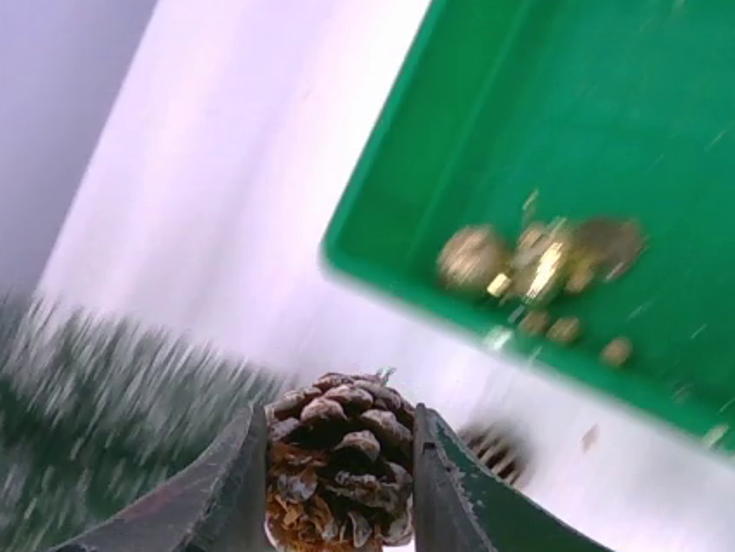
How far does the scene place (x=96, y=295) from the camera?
2.055 feet

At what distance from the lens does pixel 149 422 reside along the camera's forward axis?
305 millimetres

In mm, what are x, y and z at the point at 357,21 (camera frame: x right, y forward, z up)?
(-7, 514, 186)

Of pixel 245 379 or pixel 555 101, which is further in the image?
pixel 555 101

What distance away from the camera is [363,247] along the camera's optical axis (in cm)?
39.5

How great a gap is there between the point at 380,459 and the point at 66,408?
20.5 cm

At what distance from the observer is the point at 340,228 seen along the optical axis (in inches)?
15.04

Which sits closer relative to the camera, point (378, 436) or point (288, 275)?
point (378, 436)

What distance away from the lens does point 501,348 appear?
12.08 inches

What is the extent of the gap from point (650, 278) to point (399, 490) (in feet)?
0.787

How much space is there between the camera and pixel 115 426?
0.980 feet

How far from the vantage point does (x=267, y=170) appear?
0.529 meters

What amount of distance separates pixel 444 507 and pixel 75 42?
0.753 metres

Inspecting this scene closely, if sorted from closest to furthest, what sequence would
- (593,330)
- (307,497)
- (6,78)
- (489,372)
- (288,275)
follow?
(307,497), (593,330), (489,372), (288,275), (6,78)

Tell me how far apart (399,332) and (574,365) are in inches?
5.72

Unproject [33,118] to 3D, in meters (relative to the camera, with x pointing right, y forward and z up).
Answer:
(-0.348, 0.715, 0.163)

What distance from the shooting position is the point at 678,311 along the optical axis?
12.55 inches

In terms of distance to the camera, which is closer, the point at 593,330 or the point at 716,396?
the point at 716,396

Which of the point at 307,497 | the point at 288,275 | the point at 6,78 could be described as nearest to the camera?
the point at 307,497

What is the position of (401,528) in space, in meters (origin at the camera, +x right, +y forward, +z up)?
(0.007, 0.137, -0.052)

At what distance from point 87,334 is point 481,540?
0.252 metres

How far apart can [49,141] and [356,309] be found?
1.558 feet

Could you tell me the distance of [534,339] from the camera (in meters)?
0.299
